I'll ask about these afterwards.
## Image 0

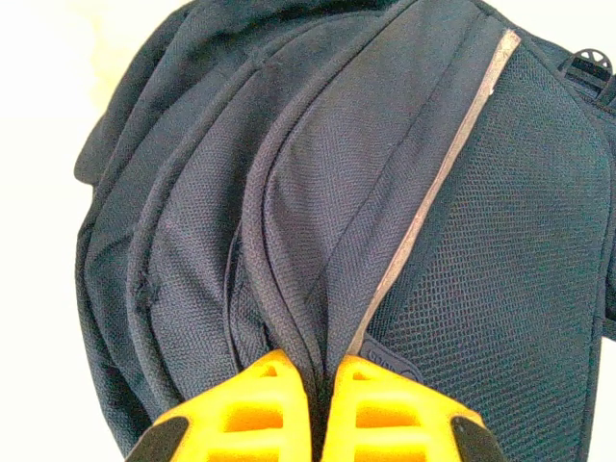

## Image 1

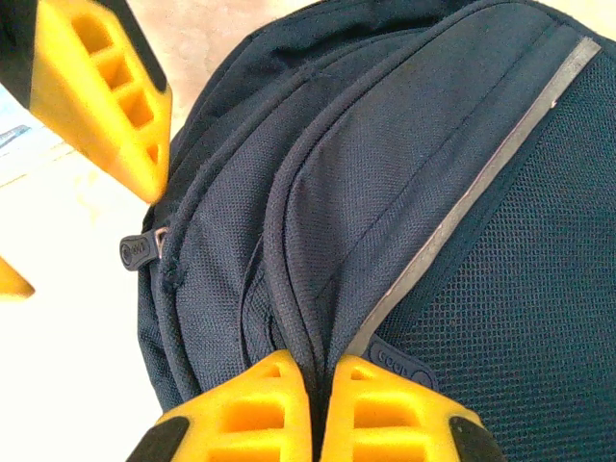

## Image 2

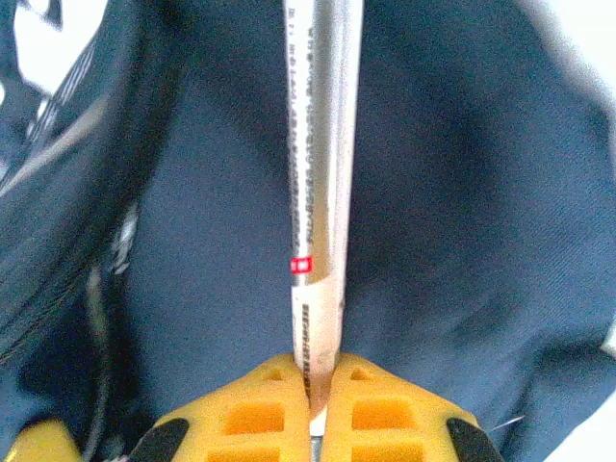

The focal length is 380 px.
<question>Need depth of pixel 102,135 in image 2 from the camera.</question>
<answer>175 mm.</answer>
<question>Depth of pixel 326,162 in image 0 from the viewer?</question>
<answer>118 mm.</answer>
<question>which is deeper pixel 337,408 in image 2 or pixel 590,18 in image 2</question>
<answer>Pixel 590,18 in image 2.</answer>
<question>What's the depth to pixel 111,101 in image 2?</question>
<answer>169 mm.</answer>
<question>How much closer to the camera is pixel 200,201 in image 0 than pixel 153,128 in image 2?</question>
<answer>67 mm.</answer>
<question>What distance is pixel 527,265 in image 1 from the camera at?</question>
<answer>150 mm.</answer>
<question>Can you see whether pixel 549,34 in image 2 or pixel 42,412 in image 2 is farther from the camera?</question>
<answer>Pixel 42,412 in image 2.</answer>
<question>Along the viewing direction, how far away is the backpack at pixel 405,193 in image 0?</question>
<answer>124 mm.</answer>
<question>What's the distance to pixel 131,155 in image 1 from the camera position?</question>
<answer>121 mm.</answer>
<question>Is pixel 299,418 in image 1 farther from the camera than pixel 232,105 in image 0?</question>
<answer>No.</answer>
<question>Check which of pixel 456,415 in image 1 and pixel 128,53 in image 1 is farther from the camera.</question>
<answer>Pixel 128,53 in image 1.</answer>
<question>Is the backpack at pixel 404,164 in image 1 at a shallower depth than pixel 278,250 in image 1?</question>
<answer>No.</answer>
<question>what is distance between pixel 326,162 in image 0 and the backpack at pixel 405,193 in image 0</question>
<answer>29 mm.</answer>
